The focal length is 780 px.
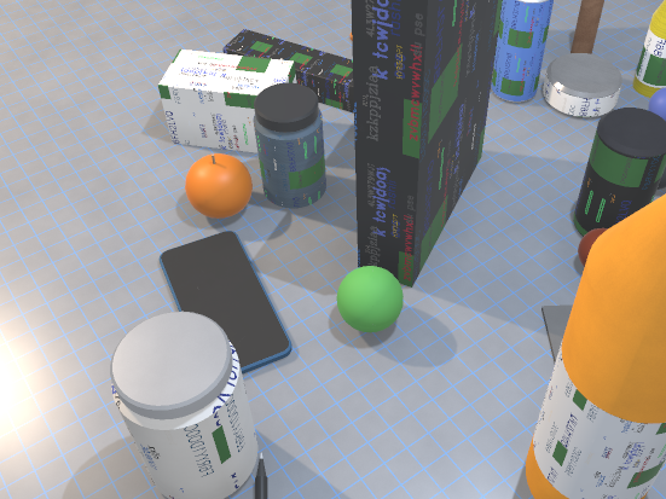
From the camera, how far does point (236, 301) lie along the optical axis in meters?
0.69

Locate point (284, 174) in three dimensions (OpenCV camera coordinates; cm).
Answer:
(-4.5, -7.1, 73.7)

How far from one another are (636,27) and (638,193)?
0.41 m

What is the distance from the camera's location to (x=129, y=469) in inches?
23.50

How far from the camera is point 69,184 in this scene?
814 mm

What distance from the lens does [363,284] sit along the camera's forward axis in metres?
0.64

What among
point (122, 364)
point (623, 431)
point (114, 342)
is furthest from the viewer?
point (114, 342)

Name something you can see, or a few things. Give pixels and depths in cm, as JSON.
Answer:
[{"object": "jar", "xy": [290, 145], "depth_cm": 71.0}, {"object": "cylinder", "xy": [589, 17], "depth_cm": 89.0}, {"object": "box", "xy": [218, 97], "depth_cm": 78.9}, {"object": "can", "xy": [623, 167], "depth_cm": 64.9}]

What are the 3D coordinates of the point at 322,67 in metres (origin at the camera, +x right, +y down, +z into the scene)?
(-0.012, -0.205, 0.874)

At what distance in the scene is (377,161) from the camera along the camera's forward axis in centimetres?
60.9

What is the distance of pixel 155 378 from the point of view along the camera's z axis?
0.49m

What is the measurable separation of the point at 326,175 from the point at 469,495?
36.9cm

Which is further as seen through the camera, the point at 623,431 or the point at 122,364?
the point at 122,364

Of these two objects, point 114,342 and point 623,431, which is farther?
point 114,342

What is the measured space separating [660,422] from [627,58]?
2.063 ft

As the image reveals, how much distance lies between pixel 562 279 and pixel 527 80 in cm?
26.5

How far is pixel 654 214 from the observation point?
0.37 meters

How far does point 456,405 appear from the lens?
24.38 inches
